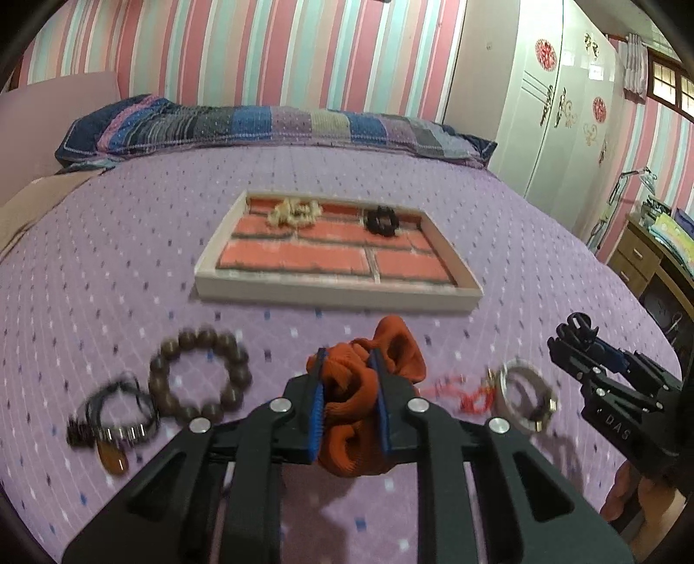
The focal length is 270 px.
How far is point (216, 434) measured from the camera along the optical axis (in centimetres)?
6.2

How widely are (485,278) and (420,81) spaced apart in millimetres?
1691

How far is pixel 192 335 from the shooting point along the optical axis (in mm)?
206

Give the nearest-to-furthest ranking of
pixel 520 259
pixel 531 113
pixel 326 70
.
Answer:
pixel 520 259 → pixel 531 113 → pixel 326 70

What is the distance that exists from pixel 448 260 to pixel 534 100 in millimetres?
1494

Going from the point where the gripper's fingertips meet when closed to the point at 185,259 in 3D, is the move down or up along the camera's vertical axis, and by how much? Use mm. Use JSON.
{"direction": "up", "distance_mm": 68}

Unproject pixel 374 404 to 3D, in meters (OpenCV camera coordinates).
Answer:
(0.009, 0.042, 0.085)

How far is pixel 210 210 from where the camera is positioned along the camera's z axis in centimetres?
42.4

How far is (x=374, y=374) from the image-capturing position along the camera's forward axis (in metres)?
0.093

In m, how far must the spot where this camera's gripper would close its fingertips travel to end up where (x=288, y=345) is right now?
0.119

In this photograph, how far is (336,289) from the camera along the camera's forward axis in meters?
0.266

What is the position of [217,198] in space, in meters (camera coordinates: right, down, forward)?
(-0.259, -0.173, 0.470)

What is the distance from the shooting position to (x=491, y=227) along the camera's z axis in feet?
1.859

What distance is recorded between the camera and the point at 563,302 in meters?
0.365

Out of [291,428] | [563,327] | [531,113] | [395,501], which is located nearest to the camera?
[291,428]

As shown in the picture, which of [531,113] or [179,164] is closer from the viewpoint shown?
[179,164]

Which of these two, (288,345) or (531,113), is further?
(531,113)

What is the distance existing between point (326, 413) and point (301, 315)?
184mm

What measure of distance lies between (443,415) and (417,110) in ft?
6.376

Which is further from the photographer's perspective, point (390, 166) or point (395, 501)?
point (390, 166)

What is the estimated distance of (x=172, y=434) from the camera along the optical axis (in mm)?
144

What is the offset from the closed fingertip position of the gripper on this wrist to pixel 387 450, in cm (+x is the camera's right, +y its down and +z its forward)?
(1.1, 0.9, -7.1)

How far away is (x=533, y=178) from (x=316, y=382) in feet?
6.077

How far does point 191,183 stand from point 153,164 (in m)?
0.344

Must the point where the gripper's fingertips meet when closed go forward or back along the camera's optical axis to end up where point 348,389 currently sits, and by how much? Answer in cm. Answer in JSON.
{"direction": "back", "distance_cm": 3.6}

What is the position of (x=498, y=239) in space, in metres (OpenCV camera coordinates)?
(0.333, -0.100, 0.518)

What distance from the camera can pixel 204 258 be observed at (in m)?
0.265
